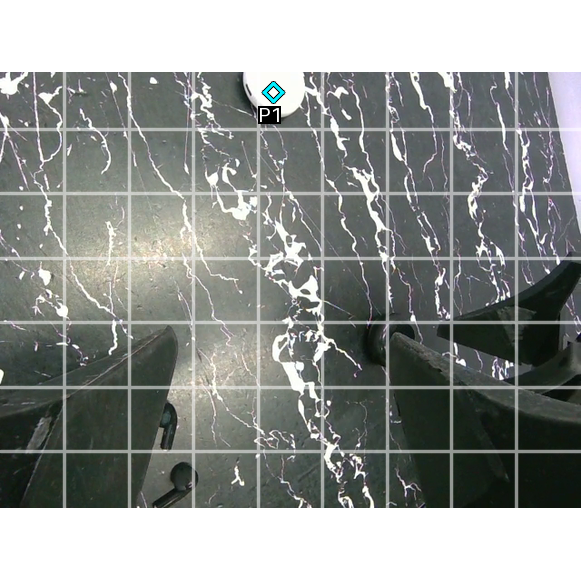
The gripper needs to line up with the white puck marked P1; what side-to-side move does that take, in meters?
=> left 0.008 m
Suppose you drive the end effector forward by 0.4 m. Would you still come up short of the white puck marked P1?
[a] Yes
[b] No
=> b
